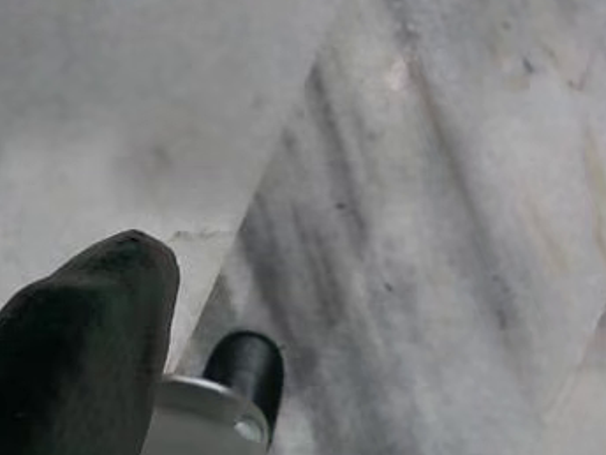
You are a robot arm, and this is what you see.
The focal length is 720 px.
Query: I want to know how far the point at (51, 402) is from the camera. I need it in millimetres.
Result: 65 mm
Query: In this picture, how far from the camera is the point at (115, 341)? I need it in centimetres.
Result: 7.7 cm
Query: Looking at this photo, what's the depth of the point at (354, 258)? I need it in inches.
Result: 23.8 in
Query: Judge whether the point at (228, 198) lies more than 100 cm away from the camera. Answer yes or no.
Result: No
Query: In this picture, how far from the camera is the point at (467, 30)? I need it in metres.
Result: 0.598 m
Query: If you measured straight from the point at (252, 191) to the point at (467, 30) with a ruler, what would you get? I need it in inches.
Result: 8.9 in
